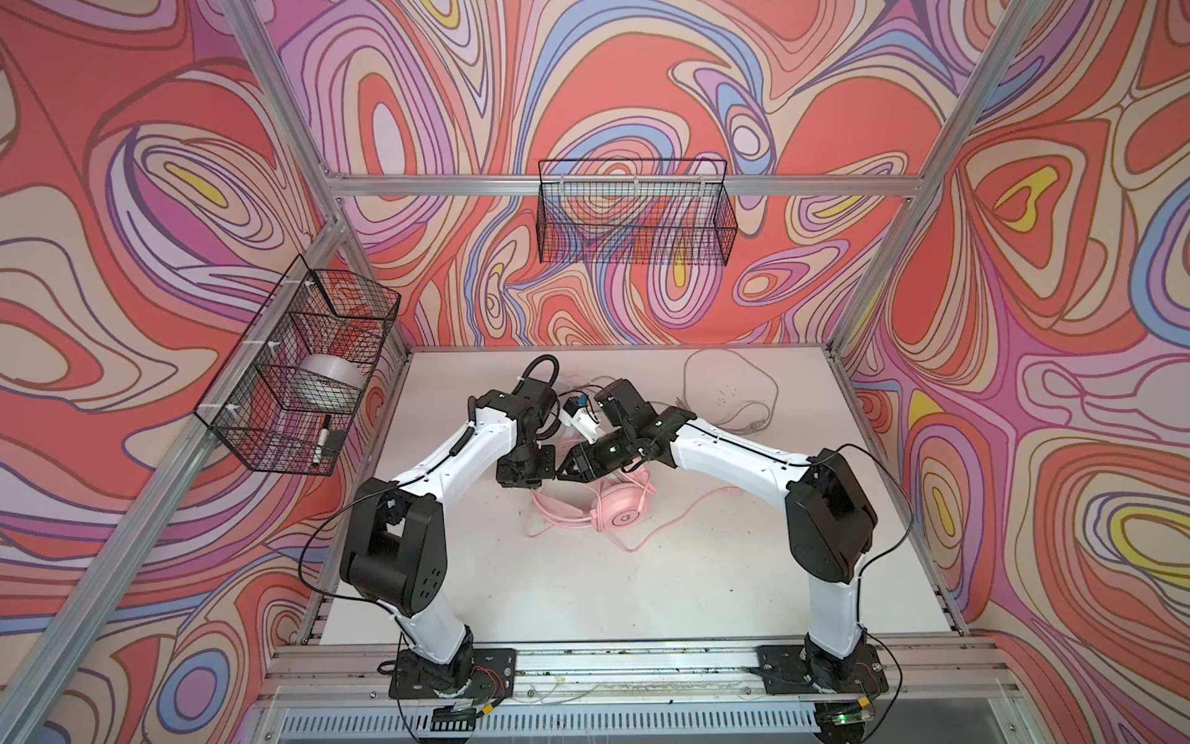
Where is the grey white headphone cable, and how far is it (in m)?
(776, 397), 1.141 m
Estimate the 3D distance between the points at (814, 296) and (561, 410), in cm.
78.6
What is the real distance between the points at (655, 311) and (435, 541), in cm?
88.2
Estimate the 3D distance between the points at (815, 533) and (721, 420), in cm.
60.8
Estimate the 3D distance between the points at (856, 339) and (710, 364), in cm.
39.6
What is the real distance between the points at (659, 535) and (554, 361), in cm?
40.6
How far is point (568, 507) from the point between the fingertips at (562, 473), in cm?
6.6
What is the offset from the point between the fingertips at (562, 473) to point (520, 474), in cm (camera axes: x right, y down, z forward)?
-6.6, -1.1, -6.7
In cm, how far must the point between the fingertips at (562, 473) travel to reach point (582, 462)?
10.8
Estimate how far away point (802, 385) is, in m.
1.169
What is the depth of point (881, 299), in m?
1.106
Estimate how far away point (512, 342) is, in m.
1.267
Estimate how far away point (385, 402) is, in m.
1.180
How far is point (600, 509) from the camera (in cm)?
78.1
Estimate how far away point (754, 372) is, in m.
1.199
